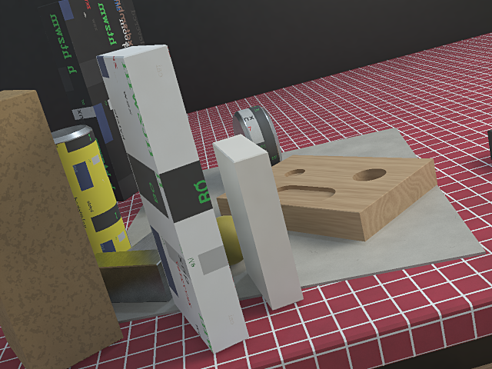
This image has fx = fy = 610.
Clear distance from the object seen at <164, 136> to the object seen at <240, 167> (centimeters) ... 2.7 cm
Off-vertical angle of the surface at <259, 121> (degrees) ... 47 degrees
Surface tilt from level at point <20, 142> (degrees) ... 90 degrees
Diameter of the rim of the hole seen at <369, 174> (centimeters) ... 3.2 cm
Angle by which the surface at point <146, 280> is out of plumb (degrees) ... 0 degrees
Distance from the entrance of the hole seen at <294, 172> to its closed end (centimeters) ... 0.5 cm
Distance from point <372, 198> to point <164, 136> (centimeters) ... 22.5 cm
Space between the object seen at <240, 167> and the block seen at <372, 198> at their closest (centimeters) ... 5.6 cm
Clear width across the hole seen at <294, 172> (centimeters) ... 2.2 cm
